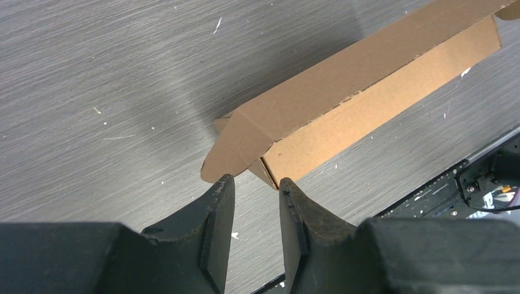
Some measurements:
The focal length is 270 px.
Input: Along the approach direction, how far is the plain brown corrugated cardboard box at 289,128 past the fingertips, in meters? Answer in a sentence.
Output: Along the gripper's pointing direction, the plain brown corrugated cardboard box at 289,128 lies ahead of the fingertips by 0.023 m.
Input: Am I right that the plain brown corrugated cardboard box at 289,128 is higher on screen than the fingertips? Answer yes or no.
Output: Yes.
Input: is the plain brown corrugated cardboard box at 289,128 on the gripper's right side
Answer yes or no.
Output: Yes.
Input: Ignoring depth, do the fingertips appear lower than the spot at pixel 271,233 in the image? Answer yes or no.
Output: No.
